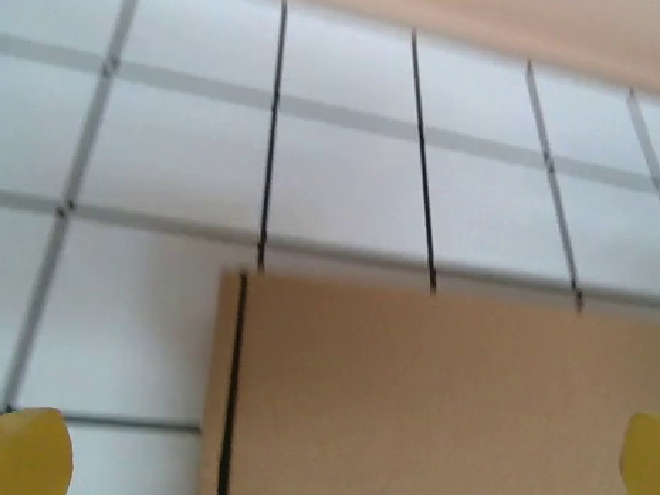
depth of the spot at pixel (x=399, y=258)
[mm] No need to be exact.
324 millimeters.

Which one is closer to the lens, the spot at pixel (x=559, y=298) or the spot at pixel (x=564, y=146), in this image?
The spot at pixel (x=559, y=298).

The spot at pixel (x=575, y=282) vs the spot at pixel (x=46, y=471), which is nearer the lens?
The spot at pixel (x=46, y=471).

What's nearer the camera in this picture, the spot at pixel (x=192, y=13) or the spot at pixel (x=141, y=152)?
The spot at pixel (x=141, y=152).

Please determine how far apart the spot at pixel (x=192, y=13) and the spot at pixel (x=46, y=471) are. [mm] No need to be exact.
341 millimeters.

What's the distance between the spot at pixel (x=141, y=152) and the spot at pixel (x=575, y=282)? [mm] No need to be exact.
273 millimeters.

